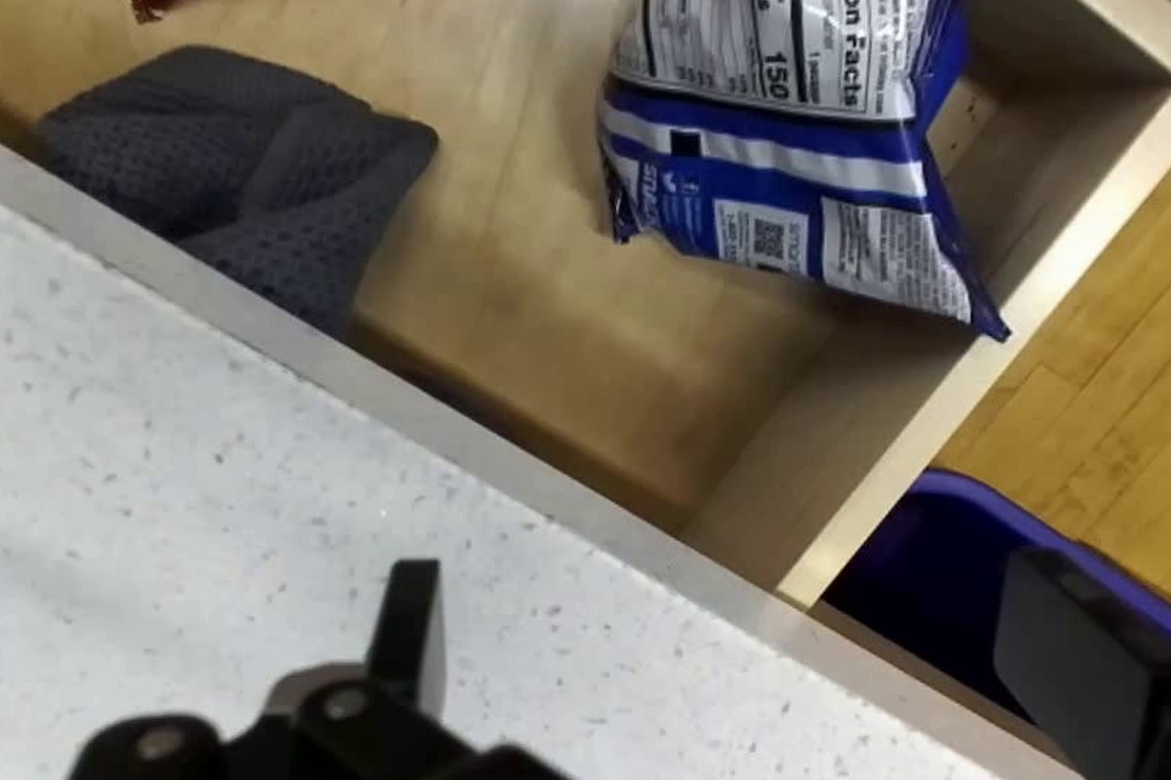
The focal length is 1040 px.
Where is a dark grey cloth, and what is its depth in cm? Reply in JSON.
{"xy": [222, 147], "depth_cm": 31.3}
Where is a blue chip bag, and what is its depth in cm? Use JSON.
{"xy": [781, 76], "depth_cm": 25.0}
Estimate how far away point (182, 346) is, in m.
0.215
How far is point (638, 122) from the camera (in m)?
0.299
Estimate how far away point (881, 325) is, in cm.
33.7
